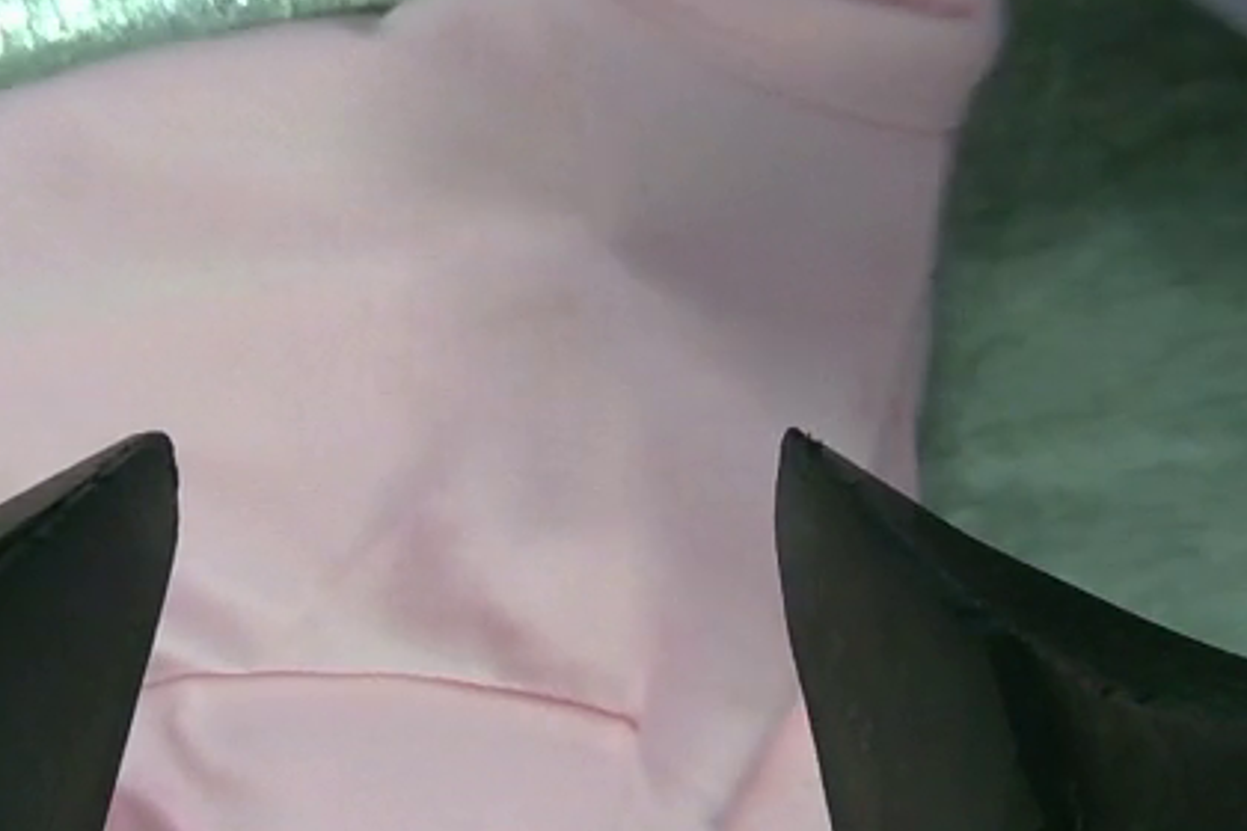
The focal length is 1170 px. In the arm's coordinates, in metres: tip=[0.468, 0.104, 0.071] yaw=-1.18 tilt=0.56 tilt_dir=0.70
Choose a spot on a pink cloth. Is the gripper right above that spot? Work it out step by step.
Pink cloth: pixel (476, 280)
Spot straight below the gripper: (548, 315)
Gap right in the picture ~ -0.013 m
Gap up in the picture ~ 0.006 m
Picture right, in the arm's axes = (cos(yaw), sin(yaw)) = (cos(-1.18), sin(-1.18)) = (0.381, -0.925)
Picture up, in the arm's axes = (-sin(yaw), cos(yaw)) = (0.925, 0.381)
Move = gap right * picture right + gap up * picture up = -0.013 * (0.381, -0.925) + 0.006 * (0.925, 0.381) = (0.001, 0.014) m
Goal = tip + move = (0.468, 0.104) + (0.001, 0.014) = (0.469, 0.118) m
Distance to move = sqrt(0.001**2 + 0.014**2) = 0.014 m
Lined up (within 0.02 m)? 0.014 < 0.02, so yes
